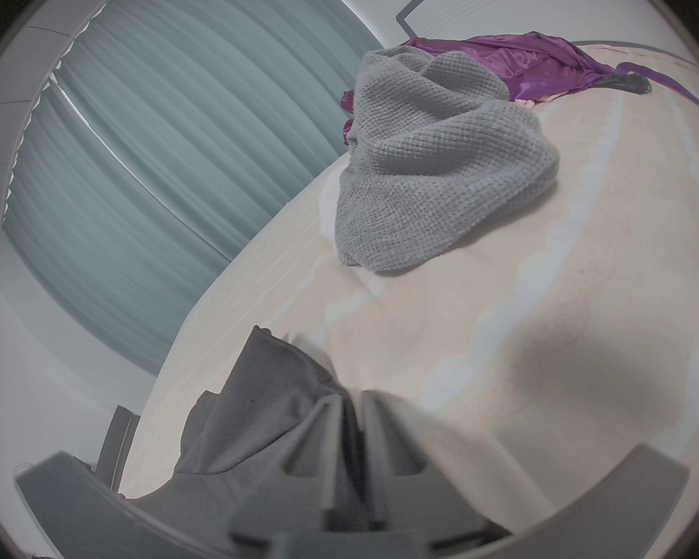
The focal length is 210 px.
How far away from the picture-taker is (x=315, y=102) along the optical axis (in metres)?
1.027

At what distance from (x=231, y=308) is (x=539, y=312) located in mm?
411

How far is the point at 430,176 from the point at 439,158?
1.1 cm

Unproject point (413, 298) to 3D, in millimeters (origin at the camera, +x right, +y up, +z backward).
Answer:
(34, -10, -106)

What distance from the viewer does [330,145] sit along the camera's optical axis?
1.166m

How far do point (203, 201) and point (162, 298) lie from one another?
2.764ft

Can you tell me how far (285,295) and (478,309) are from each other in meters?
0.184

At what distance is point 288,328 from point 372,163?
13.9 centimetres

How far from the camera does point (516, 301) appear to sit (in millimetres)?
70

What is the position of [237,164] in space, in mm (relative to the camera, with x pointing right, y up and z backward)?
(-664, 692, -1068)

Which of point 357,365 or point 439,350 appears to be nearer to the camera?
point 439,350

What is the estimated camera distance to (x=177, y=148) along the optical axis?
2.972 ft

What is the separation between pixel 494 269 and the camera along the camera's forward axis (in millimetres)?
85

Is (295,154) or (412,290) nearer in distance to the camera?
(412,290)

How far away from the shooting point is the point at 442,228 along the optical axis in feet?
0.331

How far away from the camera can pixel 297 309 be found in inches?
7.09

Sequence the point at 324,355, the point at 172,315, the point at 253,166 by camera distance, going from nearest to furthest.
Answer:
1. the point at 324,355
2. the point at 253,166
3. the point at 172,315

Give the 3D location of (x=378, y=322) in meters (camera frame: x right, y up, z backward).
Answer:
(0.016, -0.023, -0.112)

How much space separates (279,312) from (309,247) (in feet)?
0.335

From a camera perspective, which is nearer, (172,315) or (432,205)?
(432,205)

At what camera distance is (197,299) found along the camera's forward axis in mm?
1348

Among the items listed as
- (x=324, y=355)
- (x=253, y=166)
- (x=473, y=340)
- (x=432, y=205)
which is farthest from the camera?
(x=253, y=166)

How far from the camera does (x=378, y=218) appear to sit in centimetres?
12.8
